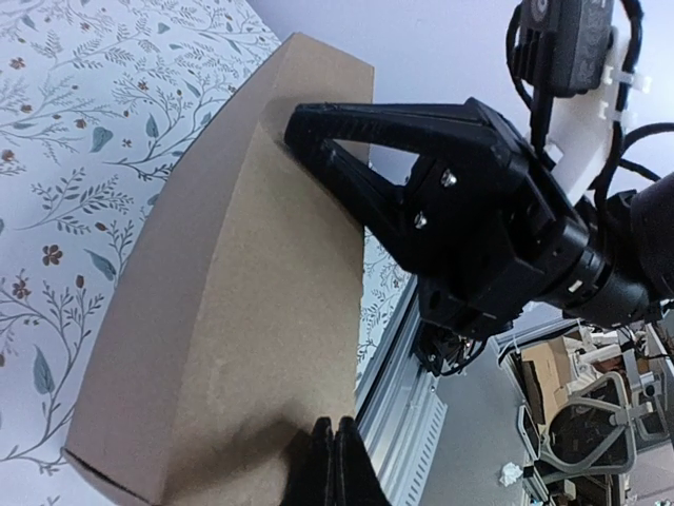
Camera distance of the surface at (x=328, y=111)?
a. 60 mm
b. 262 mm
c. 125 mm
c. 125 mm
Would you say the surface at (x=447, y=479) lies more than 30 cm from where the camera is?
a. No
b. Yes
b. Yes
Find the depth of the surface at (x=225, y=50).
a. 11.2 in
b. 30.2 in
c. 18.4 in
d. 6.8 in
c. 18.4 in
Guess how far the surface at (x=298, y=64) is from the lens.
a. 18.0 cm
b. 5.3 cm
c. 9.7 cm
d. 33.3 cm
a. 18.0 cm
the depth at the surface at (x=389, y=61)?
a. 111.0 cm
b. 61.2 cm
b. 61.2 cm
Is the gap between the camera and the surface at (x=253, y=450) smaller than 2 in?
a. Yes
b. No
b. No
